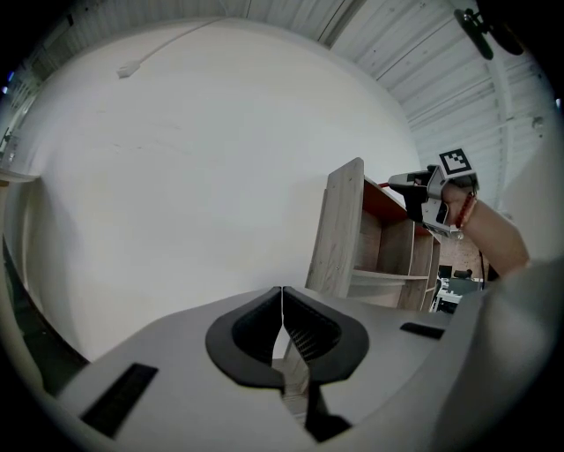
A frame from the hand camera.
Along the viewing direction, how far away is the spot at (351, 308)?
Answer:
6.8 cm.
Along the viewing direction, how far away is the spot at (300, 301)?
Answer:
8.5 cm.
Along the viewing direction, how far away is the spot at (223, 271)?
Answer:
28.4 cm.
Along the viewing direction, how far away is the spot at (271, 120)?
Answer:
35.0 cm.
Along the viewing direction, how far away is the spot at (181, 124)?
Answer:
26.5 cm.
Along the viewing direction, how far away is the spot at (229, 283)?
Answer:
28.6 cm.
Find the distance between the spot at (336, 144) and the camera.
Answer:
42.4 cm.
